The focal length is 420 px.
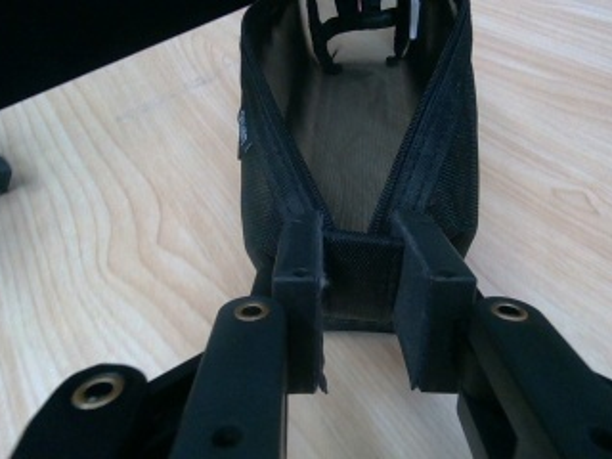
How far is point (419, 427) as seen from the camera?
137mm

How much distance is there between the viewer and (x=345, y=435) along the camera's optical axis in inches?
5.45

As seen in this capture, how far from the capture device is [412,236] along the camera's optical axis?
8.9 cm

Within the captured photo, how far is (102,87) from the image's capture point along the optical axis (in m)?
0.31

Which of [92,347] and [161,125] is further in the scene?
[161,125]

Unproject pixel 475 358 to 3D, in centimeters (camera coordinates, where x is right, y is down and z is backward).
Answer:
(3.0, 2.3, -7.3)

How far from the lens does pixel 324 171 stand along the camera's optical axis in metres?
0.21

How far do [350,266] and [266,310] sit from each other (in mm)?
28

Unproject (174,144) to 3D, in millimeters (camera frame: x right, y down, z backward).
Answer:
(-79, -52, -254)

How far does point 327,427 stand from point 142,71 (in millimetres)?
290

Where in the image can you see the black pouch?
[354,125]

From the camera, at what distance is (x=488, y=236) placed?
0.18m

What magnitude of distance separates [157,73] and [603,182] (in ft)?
0.97

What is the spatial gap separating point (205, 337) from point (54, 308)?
0.07 m

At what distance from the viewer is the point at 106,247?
0.21 m

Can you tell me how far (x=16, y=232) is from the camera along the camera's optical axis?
0.22 m

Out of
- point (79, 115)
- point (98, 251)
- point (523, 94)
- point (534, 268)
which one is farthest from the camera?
point (79, 115)
